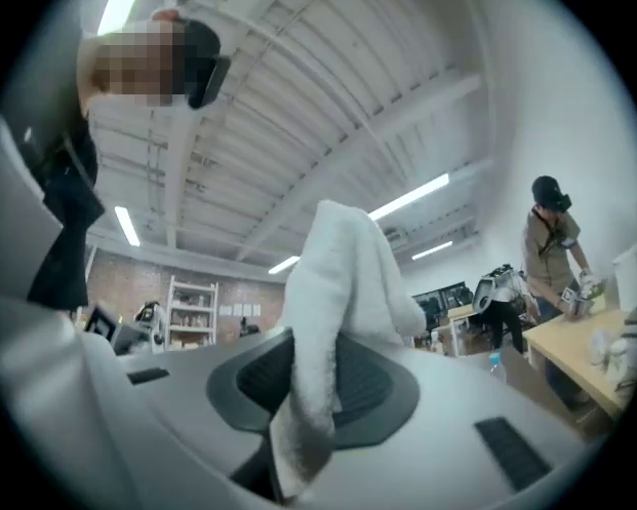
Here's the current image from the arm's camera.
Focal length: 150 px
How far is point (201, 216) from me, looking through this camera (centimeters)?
It's roughly 251.1 cm from the lens.
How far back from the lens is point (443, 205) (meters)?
Roughly 3.111 m.
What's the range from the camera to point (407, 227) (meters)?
The depth is 3.917 m.
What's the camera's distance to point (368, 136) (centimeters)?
The camera is 137.5 cm from point (368, 136).
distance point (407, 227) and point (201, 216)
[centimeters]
492.2 cm or so.
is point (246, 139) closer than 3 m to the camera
Yes.
